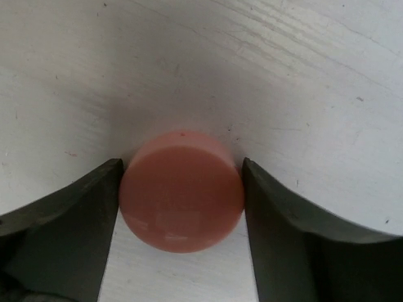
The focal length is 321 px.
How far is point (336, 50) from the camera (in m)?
0.13
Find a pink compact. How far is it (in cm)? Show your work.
Location: (181, 192)
Edges: (119, 191), (244, 191)
Apparent span = 244 - 119 = 125 px
Physical span ~ 5.2 cm
Depth = focal length * physical span / apparent span = 321 * 5.2 / 125 = 13.4 cm
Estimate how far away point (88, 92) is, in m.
0.14
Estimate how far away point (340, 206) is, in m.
0.16
